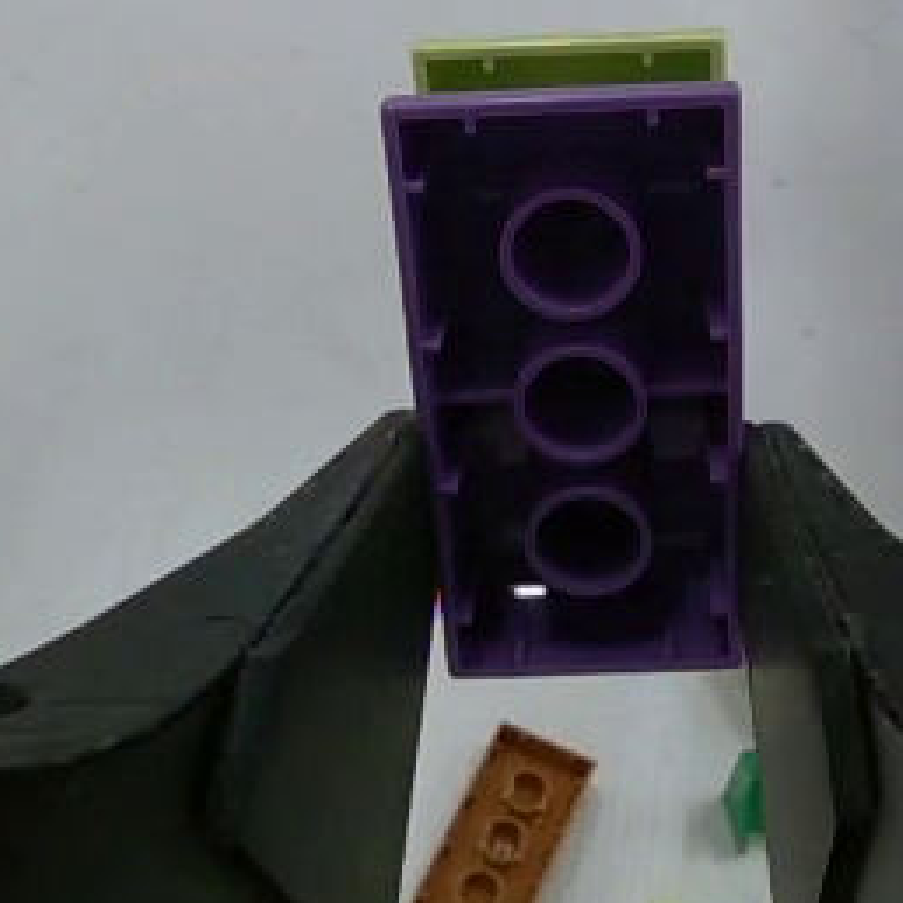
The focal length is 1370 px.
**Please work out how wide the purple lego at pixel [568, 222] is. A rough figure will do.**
Approximately 3 cm.

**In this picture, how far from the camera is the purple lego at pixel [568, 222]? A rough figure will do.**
Approximately 13 cm.

